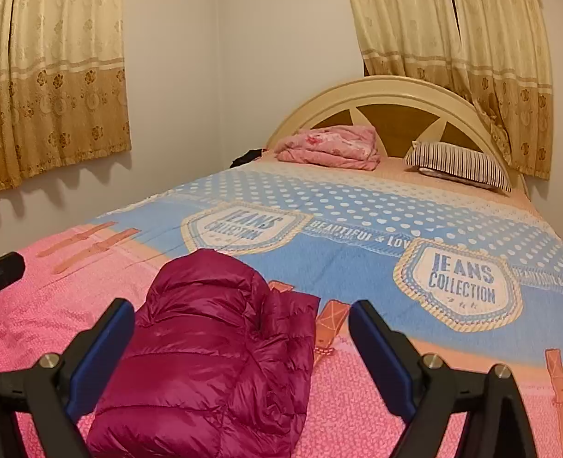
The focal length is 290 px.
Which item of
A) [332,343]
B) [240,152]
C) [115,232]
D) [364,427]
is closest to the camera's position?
[364,427]

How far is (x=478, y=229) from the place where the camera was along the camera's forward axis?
2.483ft

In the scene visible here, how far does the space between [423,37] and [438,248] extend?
151.2 cm

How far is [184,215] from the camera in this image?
809 millimetres

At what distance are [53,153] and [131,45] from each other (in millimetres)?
895

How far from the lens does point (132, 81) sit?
57.29 inches

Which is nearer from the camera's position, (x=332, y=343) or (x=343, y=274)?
(x=332, y=343)

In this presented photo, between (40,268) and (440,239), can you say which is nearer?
(40,268)

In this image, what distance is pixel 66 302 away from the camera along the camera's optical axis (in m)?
0.402

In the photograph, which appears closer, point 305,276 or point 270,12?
point 305,276

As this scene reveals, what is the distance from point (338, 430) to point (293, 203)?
0.759 m

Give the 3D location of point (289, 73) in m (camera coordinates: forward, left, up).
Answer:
(1.887, -0.093, 1.150)

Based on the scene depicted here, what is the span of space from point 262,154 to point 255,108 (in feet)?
1.528

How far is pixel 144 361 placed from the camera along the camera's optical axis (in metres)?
0.233

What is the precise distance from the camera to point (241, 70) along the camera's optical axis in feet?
6.711

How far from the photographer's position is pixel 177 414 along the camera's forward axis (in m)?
0.180

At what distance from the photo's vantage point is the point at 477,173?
121.0 cm

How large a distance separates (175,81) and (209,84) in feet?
1.216

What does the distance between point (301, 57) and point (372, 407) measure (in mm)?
2102

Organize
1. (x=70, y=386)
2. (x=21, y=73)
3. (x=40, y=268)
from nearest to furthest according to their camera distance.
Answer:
(x=70, y=386), (x=40, y=268), (x=21, y=73)

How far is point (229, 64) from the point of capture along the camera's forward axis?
206.6 cm

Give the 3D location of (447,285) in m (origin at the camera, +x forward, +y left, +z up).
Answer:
(0.512, -0.353, -0.117)

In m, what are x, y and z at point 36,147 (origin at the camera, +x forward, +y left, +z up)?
(0.998, 1.231, 0.420)
